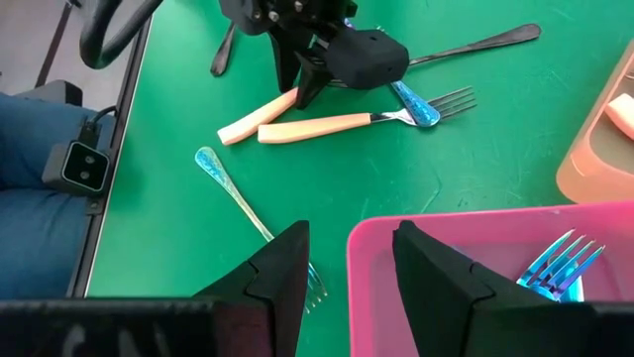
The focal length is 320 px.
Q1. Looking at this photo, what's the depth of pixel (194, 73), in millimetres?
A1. 394 mm

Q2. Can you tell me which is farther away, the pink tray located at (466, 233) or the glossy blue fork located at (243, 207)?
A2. The glossy blue fork

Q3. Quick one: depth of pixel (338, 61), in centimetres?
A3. 25.1 cm

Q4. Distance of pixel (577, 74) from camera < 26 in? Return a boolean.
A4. True

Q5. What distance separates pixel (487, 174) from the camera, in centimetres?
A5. 26.5 cm

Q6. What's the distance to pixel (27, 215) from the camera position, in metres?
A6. 0.508 m

